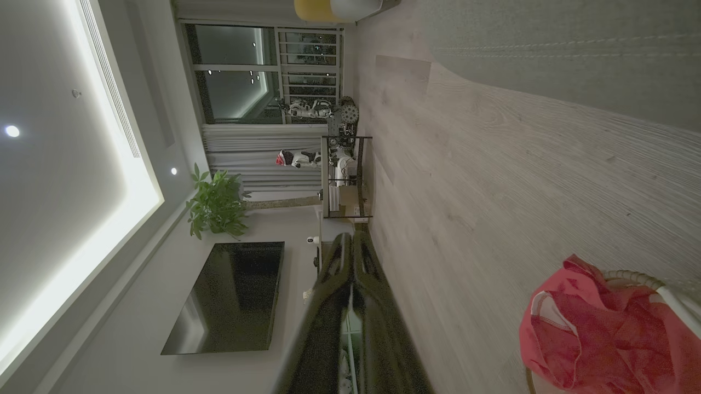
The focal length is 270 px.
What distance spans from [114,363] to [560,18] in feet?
9.33

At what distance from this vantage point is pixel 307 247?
285.5 cm

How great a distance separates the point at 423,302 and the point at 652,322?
112.6 centimetres

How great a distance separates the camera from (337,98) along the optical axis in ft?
12.00

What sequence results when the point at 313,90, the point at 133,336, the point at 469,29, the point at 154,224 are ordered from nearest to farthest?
the point at 469,29
the point at 133,336
the point at 154,224
the point at 313,90

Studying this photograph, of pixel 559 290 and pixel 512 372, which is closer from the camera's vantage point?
pixel 559 290

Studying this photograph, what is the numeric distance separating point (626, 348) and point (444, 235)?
766 millimetres

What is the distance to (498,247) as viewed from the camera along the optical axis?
2.517 feet

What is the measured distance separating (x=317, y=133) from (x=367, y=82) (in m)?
1.36

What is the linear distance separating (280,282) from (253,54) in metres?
2.92

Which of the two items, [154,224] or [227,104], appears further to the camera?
[227,104]

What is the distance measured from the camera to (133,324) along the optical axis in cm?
217.8

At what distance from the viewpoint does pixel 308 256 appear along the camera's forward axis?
275.2cm

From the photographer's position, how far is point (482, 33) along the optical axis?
1.019 feet

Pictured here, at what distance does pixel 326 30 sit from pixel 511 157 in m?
3.42

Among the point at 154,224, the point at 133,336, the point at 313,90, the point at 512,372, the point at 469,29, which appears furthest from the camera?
the point at 313,90

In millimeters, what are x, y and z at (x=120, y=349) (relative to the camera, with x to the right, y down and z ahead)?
(-1721, 1139, 1999)

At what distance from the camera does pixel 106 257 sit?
2470 mm

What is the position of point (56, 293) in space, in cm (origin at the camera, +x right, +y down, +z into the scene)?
(-239.8, 77.7, 213.6)

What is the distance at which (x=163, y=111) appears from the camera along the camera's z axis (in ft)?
11.53

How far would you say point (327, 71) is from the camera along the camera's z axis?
3668 millimetres

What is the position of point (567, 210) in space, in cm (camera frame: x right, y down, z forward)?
(43.3, 2.7, 54.3)

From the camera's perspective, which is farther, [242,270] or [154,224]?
[154,224]
